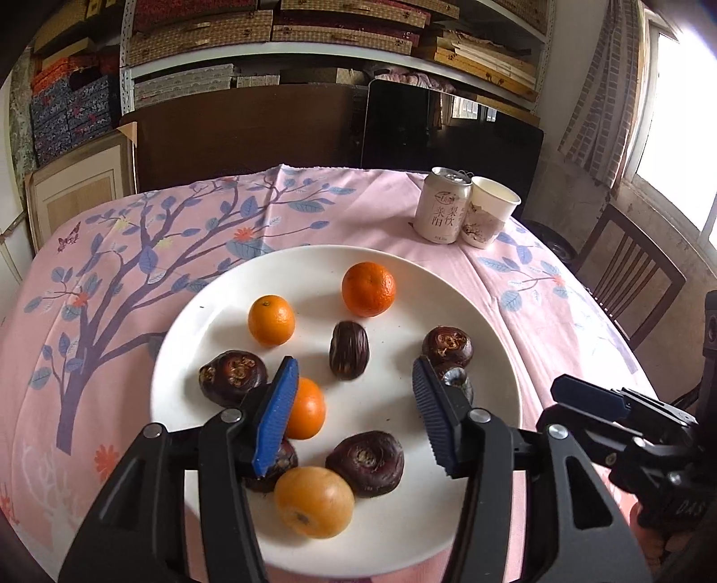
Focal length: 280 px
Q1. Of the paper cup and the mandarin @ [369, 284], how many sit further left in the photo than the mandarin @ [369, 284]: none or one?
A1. none

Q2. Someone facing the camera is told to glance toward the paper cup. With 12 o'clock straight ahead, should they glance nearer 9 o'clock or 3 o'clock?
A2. 9 o'clock

